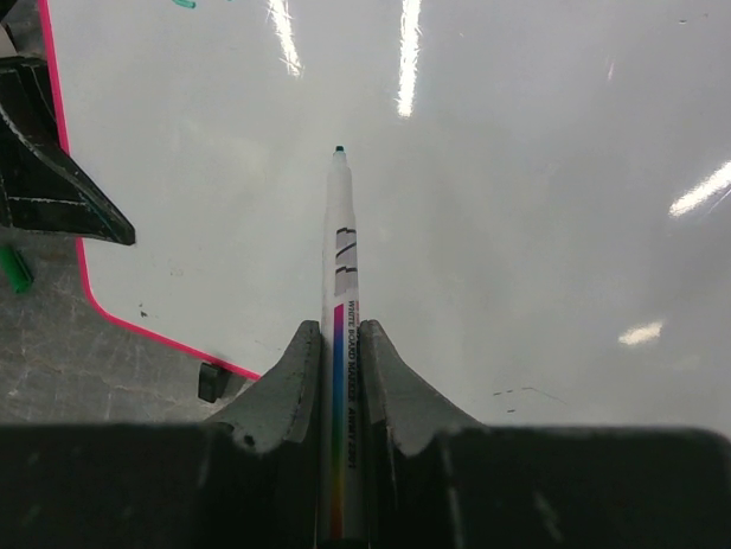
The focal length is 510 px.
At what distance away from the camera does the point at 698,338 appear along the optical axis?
241mm

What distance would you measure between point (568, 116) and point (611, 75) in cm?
2.2

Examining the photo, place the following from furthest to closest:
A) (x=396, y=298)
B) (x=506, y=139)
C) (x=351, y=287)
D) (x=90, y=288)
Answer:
1. (x=90, y=288)
2. (x=396, y=298)
3. (x=506, y=139)
4. (x=351, y=287)

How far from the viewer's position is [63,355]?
392 millimetres

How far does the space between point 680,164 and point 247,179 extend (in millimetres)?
207

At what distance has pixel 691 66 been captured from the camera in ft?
0.643

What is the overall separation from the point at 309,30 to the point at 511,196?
12.1 centimetres

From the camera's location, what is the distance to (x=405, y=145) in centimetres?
24.4

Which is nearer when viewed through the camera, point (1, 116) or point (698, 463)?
point (698, 463)

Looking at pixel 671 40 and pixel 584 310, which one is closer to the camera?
pixel 671 40

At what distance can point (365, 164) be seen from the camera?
0.255 m

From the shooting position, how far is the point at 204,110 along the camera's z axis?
27.2 cm

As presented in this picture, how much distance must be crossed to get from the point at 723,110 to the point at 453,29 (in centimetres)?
11.0

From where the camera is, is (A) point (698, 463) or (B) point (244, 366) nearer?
(A) point (698, 463)

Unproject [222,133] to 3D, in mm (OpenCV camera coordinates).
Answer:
(-78, -76, 274)

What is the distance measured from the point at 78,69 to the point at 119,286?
0.146m

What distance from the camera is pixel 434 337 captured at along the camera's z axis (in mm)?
291

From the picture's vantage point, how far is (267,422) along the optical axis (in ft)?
0.255

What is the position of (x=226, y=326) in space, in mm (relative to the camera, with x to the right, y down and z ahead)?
(-93, 35, 341)

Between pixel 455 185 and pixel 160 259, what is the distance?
200mm

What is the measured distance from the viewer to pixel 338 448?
0.334 ft

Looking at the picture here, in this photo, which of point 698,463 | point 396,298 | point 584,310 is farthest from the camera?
point 396,298

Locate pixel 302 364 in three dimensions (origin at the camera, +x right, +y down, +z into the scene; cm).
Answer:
(-1.3, 1.9, 10.7)
